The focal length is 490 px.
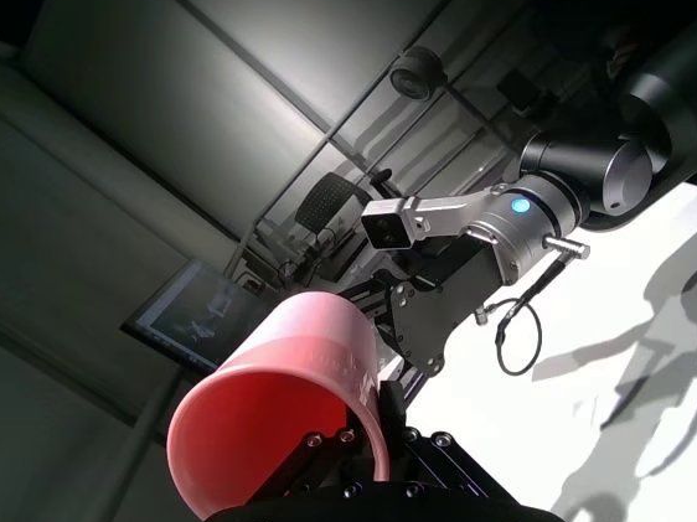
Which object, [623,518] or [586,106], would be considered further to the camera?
[586,106]

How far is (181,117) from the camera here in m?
3.15

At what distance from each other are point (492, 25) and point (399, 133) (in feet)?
2.75

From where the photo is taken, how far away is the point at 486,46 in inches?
116.18

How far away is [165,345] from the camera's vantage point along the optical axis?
0.98 meters

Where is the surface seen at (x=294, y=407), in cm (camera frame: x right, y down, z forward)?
(-2.4, 6.4, 21.3)

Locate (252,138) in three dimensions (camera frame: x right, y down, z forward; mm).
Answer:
(-635, -811, 3203)

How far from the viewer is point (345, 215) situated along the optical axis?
2.39 metres

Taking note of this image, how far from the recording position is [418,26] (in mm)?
2915

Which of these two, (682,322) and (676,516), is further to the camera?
(682,322)

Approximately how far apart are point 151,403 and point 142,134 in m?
2.57

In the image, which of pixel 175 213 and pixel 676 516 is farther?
pixel 175 213

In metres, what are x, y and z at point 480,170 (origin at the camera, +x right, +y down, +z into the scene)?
(0.894, -0.613, 3.284)

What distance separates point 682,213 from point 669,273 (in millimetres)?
85

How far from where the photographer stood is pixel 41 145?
2.34 m

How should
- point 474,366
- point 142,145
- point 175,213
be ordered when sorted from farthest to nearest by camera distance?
point 142,145, point 175,213, point 474,366

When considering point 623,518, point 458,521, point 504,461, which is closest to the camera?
point 458,521

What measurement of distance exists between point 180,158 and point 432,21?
1.83 m

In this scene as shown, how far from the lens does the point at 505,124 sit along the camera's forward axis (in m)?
3.13

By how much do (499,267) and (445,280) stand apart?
0.05m

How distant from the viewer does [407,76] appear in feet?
8.17

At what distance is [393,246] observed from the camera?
0.45 meters

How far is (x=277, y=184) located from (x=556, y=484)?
307.1cm
